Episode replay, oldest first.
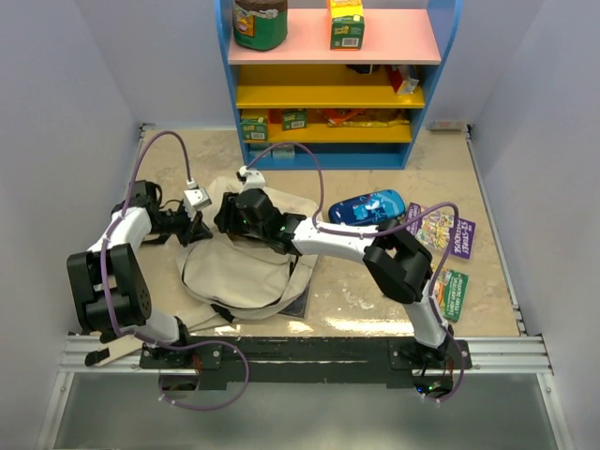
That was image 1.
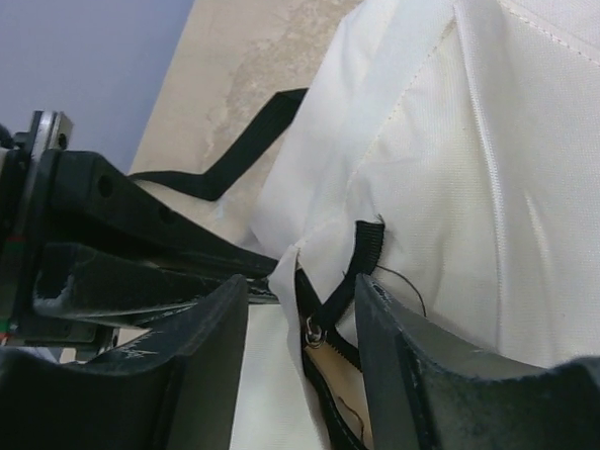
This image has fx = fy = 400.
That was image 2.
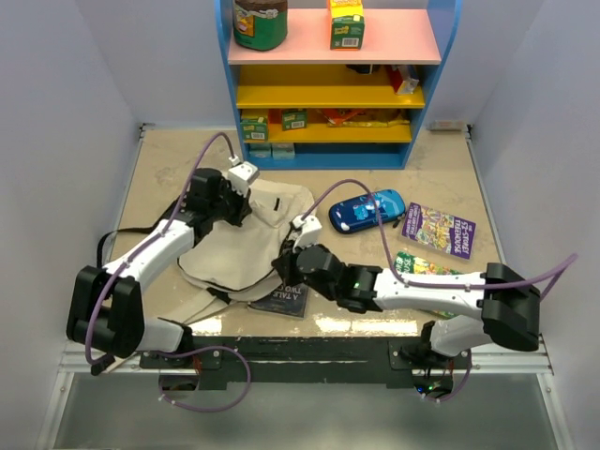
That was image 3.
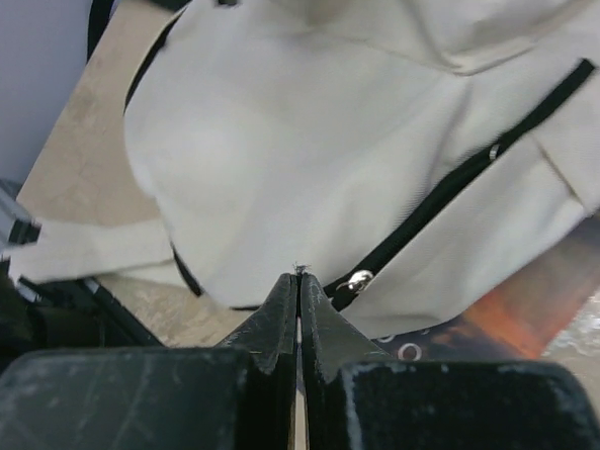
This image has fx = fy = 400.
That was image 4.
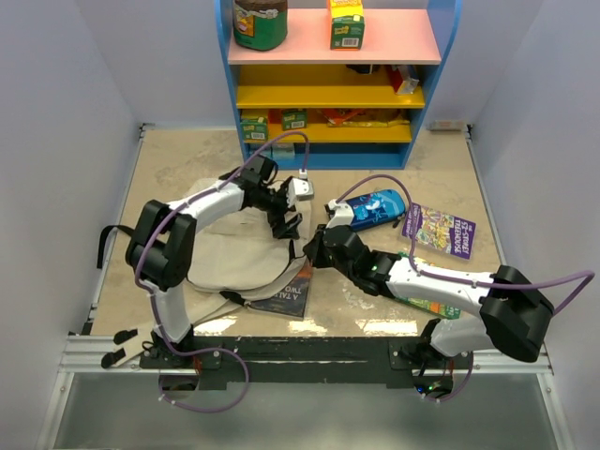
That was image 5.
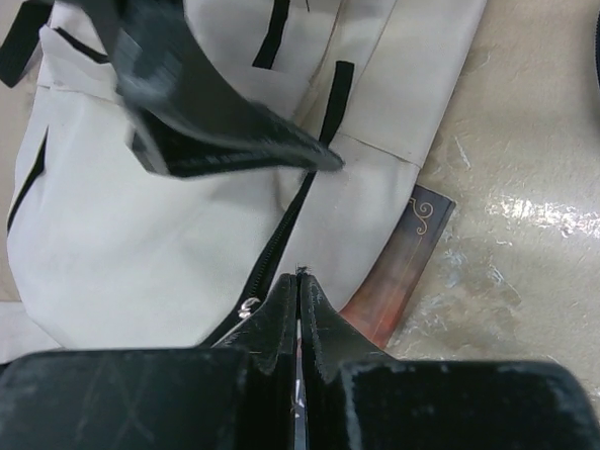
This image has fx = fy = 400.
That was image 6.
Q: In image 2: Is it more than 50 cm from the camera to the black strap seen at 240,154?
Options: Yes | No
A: No
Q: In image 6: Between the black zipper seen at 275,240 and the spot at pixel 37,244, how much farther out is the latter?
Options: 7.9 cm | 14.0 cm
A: 7.9 cm
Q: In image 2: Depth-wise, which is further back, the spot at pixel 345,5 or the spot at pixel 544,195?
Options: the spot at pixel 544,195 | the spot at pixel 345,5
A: the spot at pixel 345,5
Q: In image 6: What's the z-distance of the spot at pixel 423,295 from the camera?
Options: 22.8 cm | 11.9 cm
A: 22.8 cm
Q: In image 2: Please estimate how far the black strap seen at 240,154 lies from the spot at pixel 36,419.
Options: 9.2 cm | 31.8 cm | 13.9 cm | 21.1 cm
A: 31.8 cm
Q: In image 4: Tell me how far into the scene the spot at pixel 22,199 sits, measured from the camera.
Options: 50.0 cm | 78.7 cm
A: 50.0 cm
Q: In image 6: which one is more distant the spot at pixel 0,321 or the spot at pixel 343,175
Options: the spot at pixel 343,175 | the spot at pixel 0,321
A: the spot at pixel 0,321
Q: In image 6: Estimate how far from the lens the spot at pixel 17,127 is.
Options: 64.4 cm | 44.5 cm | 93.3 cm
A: 44.5 cm
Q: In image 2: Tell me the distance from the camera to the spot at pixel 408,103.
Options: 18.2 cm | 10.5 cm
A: 18.2 cm
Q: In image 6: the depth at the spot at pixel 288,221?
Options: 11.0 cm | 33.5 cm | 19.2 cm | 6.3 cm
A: 19.2 cm
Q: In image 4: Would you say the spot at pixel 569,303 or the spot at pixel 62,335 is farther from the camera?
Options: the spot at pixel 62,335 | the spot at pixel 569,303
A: the spot at pixel 62,335
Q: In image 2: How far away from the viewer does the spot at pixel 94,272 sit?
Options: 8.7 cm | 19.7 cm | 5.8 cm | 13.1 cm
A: 13.1 cm
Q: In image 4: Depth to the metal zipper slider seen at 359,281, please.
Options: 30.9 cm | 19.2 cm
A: 19.2 cm
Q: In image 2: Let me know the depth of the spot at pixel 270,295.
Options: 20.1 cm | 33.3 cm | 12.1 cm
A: 20.1 cm
